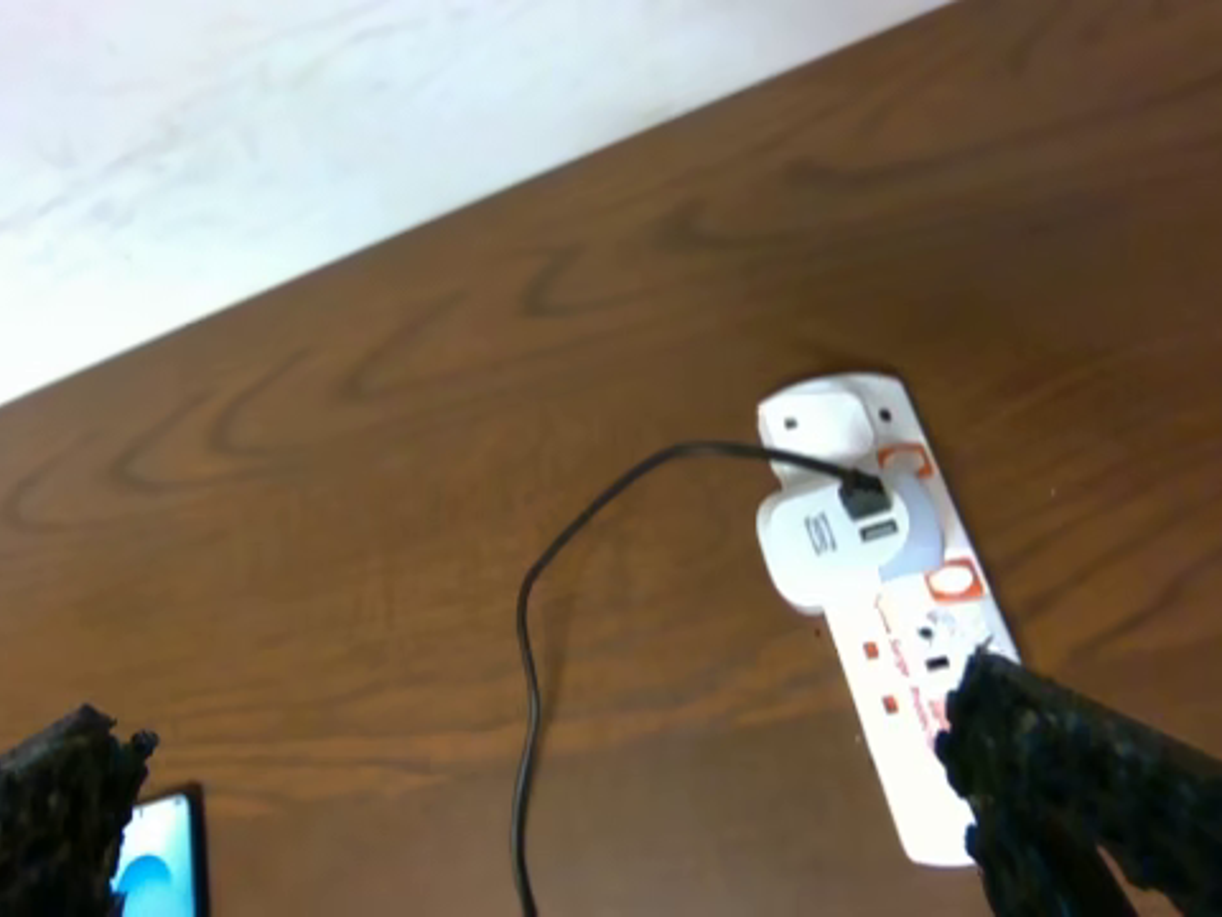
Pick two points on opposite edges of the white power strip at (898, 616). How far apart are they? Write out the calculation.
True size: about 6.5 cm
Opposite edges: (835, 643), (983, 581)
Apparent size = sqrt((983 - 835)^2 + (643 - 581)^2) = 160 px
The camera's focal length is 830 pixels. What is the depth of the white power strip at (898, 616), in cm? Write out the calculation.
Depth = focal length * true size / apparent size = 830 * 6.5 / 160 = 33.7 cm
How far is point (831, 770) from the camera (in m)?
0.354
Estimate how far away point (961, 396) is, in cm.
38.5
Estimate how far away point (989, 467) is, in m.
0.371
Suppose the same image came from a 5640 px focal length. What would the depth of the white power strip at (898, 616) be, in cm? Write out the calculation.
Depth = focal length * true size / apparent size = 5640 * 6.5 / 160 = 229.1 cm
